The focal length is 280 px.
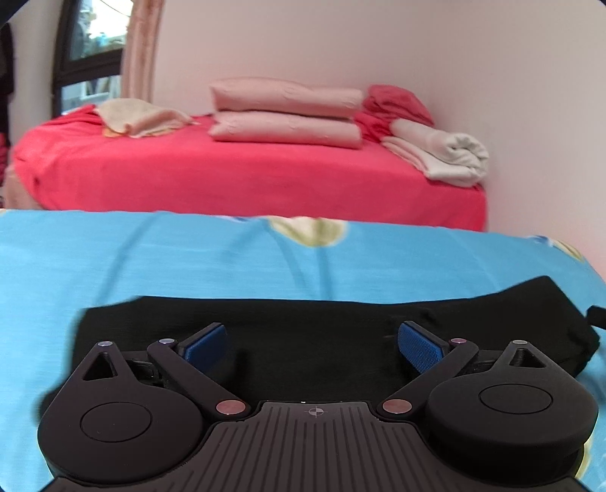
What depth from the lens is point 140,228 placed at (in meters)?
0.313

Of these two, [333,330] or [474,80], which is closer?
[333,330]

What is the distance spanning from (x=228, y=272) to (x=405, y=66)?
1484 mm

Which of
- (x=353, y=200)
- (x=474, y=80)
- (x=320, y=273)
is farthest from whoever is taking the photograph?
(x=474, y=80)

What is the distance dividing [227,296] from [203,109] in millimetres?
1324

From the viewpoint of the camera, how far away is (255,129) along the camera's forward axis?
30.81 inches

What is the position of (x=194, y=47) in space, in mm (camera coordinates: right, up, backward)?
(-580, 1028, -1024)

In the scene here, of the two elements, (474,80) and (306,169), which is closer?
(306,169)

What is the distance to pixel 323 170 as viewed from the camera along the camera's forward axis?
77.8cm

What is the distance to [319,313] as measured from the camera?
0.776 feet

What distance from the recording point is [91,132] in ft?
2.458

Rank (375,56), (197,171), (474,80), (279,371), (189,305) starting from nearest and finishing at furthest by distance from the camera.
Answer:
(279,371) → (189,305) → (197,171) → (474,80) → (375,56)

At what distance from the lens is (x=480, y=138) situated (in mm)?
946

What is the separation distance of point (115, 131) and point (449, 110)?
4.836 feet

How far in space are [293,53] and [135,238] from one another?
1.272 metres

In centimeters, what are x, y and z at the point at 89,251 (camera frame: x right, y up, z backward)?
(-26.6, 0.2, -25.9)

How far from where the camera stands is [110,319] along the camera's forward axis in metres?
0.195

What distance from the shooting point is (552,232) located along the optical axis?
0.619 m

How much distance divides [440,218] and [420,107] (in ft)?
2.071

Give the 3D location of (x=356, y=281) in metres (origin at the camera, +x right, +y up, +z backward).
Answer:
(0.047, -0.028, -0.293)

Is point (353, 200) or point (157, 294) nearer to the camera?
point (157, 294)

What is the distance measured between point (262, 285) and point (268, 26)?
1.374m

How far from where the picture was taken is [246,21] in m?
0.990
